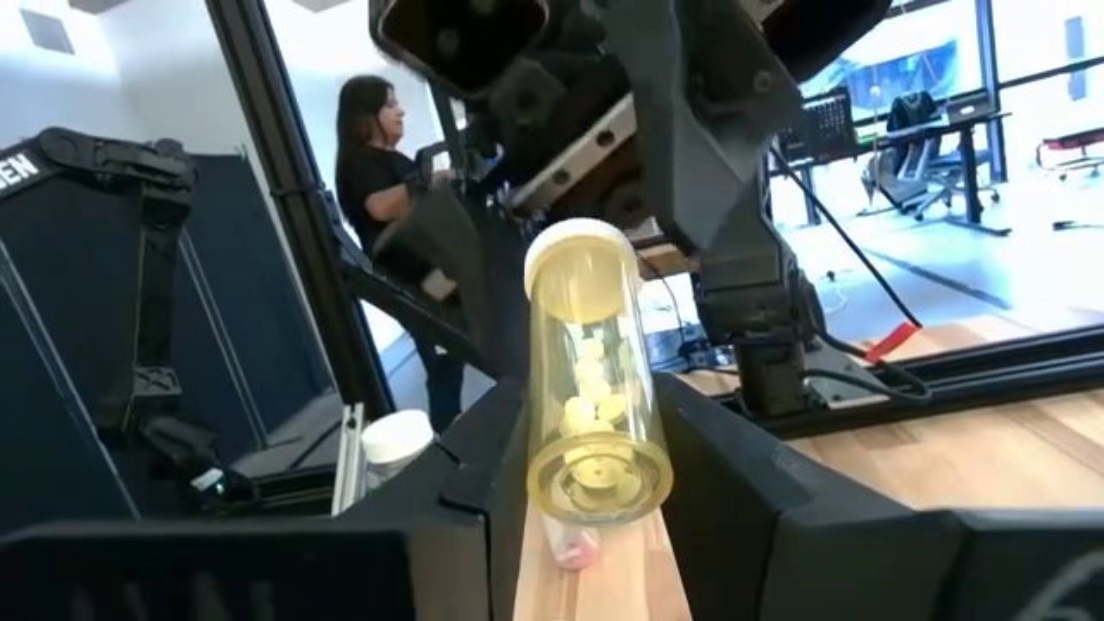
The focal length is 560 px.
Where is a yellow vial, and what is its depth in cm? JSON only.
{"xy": [599, 464], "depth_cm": 8.4}
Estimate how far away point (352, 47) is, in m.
3.859
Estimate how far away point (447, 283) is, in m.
0.213
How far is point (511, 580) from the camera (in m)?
0.076
